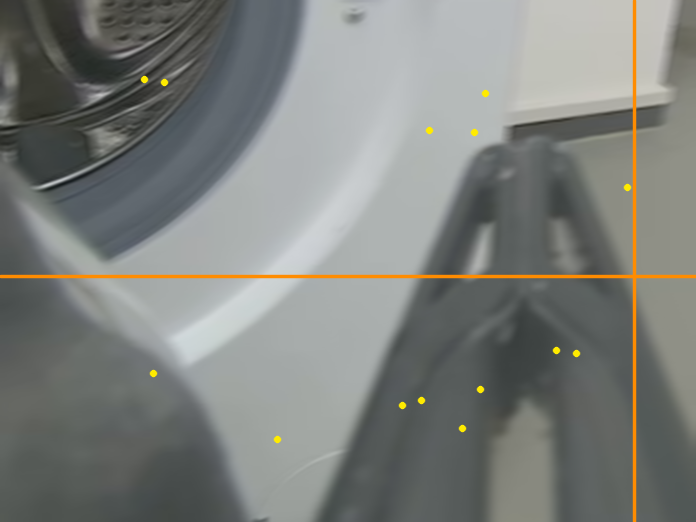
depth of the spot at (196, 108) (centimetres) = 49.9
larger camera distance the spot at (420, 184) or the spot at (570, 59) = spot at (570, 59)
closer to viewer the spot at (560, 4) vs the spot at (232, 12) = spot at (232, 12)
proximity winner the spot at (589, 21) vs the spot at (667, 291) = spot at (667, 291)
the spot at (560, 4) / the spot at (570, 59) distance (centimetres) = 10.1
